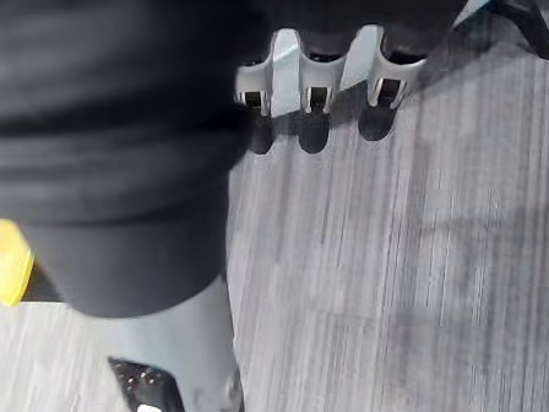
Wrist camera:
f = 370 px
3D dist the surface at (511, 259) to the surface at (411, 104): 0.363 m.
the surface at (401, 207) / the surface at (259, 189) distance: 0.419 m.
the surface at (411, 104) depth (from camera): 0.780 m.
